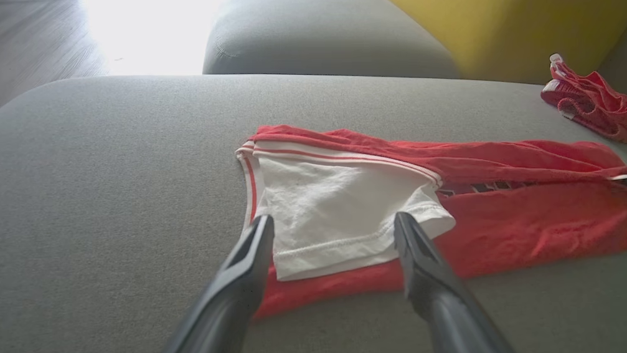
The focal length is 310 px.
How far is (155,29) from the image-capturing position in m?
1.602

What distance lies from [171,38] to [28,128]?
1418mm

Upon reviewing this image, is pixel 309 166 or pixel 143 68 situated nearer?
pixel 309 166

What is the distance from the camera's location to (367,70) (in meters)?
0.642

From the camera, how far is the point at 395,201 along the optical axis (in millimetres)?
233

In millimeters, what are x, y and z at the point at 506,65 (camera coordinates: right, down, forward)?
(435, -250, 664)

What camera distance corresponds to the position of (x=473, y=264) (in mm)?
212

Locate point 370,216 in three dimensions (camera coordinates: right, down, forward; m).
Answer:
(0.044, 0.030, 0.227)

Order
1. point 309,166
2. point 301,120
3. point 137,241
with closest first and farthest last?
point 137,241 < point 309,166 < point 301,120

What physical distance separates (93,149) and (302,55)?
429 millimetres

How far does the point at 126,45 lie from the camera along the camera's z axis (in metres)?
1.444

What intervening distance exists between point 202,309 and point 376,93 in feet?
1.293

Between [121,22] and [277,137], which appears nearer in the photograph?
[277,137]

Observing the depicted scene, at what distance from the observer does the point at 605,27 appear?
595mm

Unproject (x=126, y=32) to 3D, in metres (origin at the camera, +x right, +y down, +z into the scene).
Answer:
(-0.913, -0.706, 1.555)

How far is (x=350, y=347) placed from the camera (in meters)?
0.183

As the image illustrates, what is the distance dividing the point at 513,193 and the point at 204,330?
277 millimetres

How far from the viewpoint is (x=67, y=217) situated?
0.765 ft

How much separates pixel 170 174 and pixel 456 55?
0.749 m

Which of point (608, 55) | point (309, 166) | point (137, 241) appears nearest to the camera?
point (137, 241)

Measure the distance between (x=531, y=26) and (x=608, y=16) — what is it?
0.526 ft

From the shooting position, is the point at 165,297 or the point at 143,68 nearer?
the point at 165,297

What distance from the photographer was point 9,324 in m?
0.177
